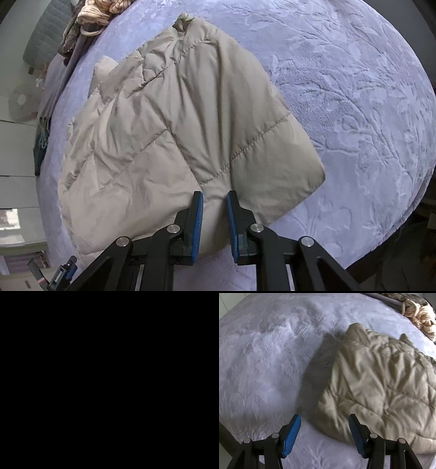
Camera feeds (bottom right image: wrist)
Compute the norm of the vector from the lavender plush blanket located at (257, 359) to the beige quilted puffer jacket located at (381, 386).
Around 28.8 cm.

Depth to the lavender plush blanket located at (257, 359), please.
20.6 cm, roughly.

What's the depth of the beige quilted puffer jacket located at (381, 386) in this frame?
18.8 cm from the camera.

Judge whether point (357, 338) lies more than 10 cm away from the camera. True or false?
true

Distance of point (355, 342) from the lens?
Maybe 21.5 cm.

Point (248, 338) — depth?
Maybe 23.3 cm.

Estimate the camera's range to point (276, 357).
Point (276, 357) sits about 21.2 cm away.

